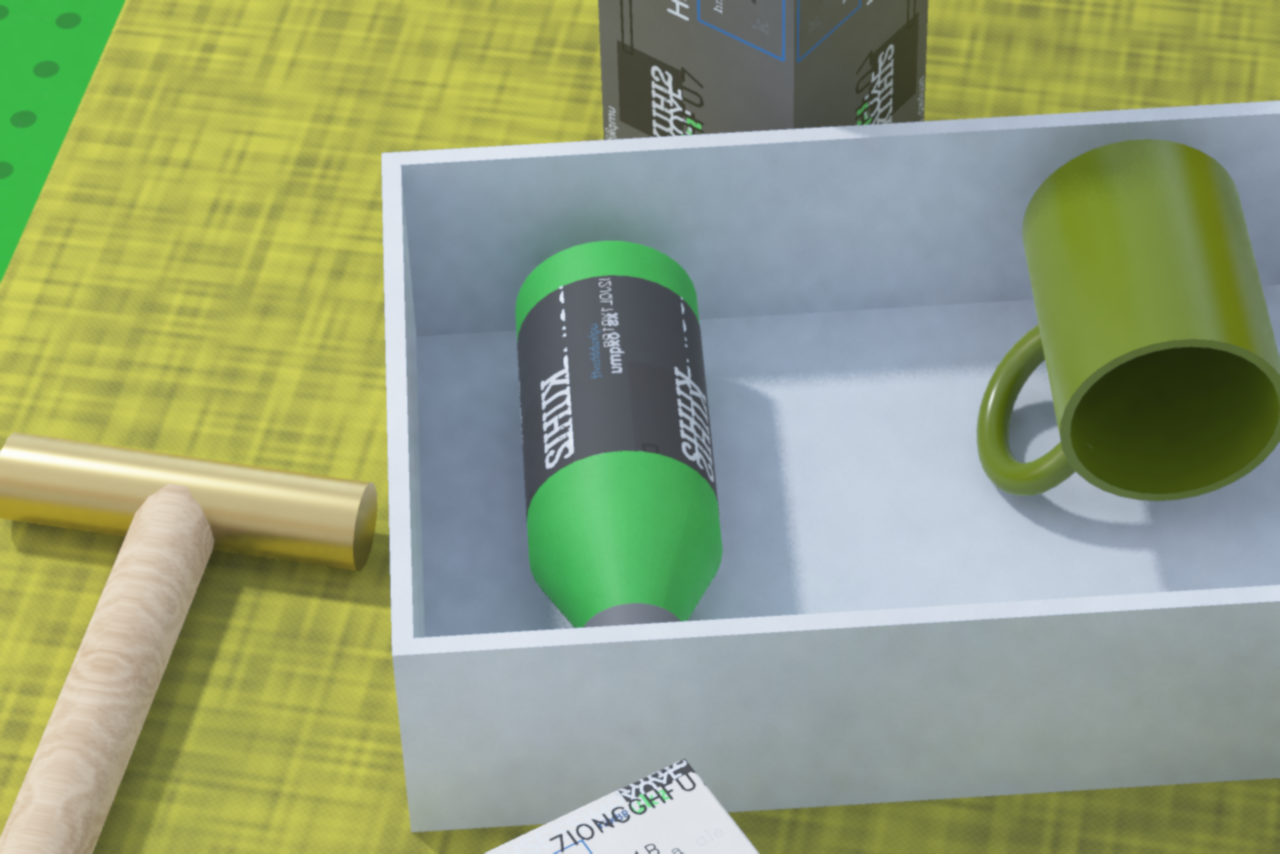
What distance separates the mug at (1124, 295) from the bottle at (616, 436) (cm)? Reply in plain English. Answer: Straight-line distance, the mug at (1124, 295) to the bottle at (616, 436): 15.0 centimetres.
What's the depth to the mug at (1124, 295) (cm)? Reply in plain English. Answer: The distance from the camera to the mug at (1124, 295) comes out to 111.3 centimetres.
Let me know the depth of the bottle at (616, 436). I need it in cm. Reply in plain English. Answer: The camera depth at the bottle at (616, 436) is 111.4 centimetres.
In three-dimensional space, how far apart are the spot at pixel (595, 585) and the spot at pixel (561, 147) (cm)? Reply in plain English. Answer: The 3D distance between the spot at pixel (595, 585) and the spot at pixel (561, 147) comes to 15.3 centimetres.
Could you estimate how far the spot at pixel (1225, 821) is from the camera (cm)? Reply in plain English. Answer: From the lens, the spot at pixel (1225, 821) is about 108.6 centimetres away.
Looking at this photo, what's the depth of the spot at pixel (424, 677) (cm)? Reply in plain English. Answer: The camera is separated from the spot at pixel (424, 677) by 104.4 centimetres.
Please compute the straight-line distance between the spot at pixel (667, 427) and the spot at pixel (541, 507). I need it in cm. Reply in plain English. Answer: The actual distance between the spot at pixel (667, 427) and the spot at pixel (541, 507) is close to 4.3 centimetres.
